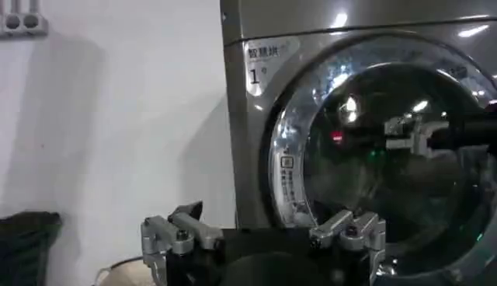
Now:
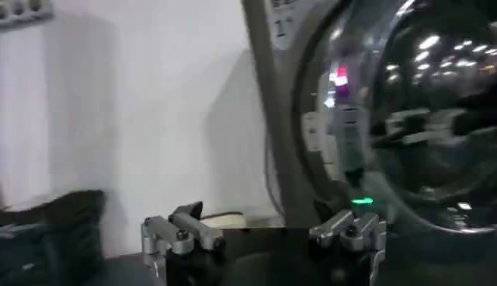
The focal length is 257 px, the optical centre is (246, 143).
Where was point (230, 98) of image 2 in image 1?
[209, 133]
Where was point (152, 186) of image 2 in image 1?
[116, 214]
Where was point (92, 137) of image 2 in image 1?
[61, 155]
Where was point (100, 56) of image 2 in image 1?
[86, 77]
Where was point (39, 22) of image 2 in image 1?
[32, 38]
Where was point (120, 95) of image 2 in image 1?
[99, 117]
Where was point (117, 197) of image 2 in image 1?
[74, 222]
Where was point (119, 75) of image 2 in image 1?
[102, 98]
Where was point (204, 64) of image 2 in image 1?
[188, 98]
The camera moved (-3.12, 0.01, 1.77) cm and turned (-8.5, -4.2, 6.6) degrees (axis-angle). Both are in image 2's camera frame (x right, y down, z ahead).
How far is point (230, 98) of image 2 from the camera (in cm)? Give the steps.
Same point in image 1: (209, 133)
Lens distortion: small
Corrected for the turn = (209, 133) rotated by (8.5, 4.2, -6.6) degrees = (225, 98)
Shift in x = 225 − 230 = -5 px, too small to triangulate
Estimated depth ≈ 131.6 cm
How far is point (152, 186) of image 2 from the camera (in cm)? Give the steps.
Same point in image 1: (116, 214)
Lens distortion: small
Corrected for the turn = (116, 214) rotated by (8.5, 4.2, -6.6) degrees = (149, 185)
Shift in x = 149 − 152 = -3 px, too small to triangulate
Estimated depth ≈ 141.8 cm
